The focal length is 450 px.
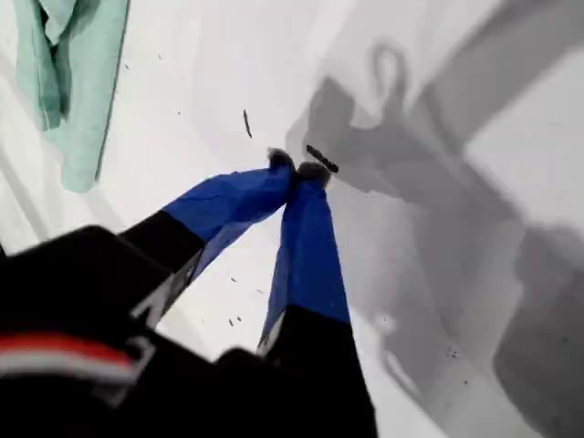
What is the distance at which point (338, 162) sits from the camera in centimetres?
16.5
